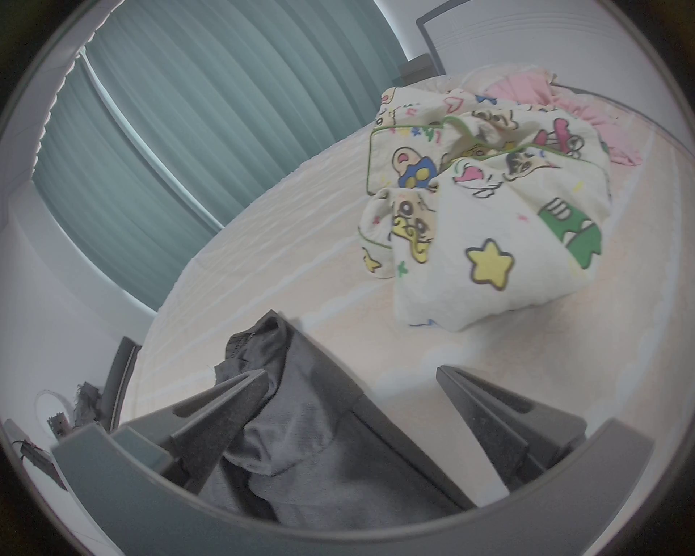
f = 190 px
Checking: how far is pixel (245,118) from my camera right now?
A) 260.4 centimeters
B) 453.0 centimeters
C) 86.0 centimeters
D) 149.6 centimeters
C
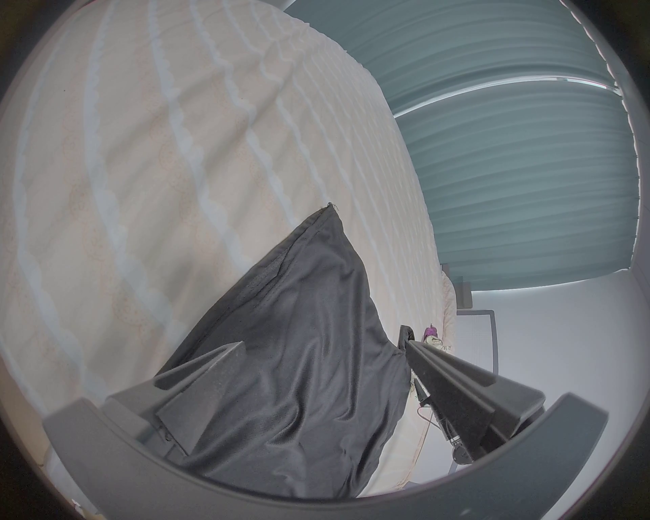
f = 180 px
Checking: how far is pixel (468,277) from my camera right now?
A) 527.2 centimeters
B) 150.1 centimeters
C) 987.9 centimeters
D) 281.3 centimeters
B
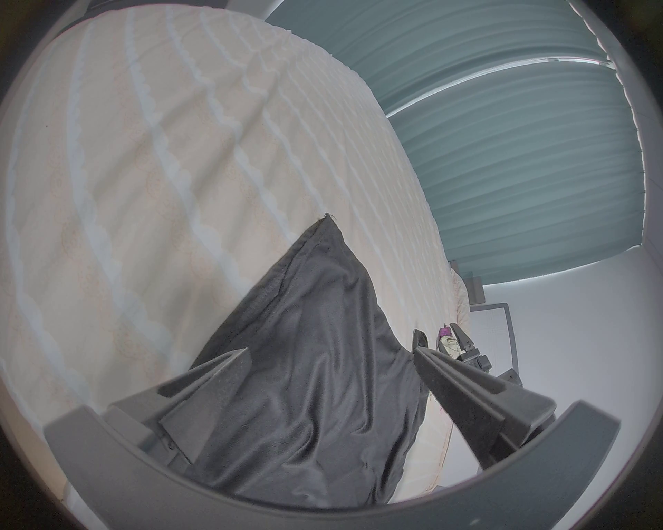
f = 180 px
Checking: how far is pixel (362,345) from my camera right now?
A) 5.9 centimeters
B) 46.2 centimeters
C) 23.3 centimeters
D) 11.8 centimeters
C
